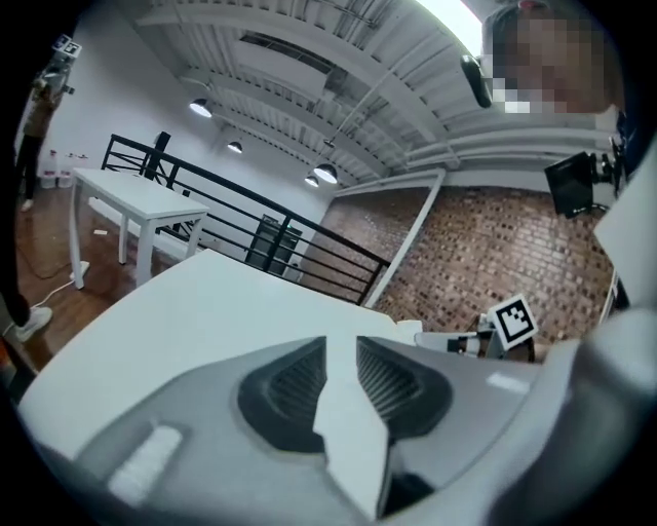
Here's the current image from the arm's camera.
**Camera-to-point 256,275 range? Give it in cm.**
47

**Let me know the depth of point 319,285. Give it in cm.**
378

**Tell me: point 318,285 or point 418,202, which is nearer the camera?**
point 418,202

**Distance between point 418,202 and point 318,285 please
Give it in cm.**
283

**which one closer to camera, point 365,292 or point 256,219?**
point 256,219

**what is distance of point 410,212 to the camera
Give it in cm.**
221

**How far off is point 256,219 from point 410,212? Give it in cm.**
216

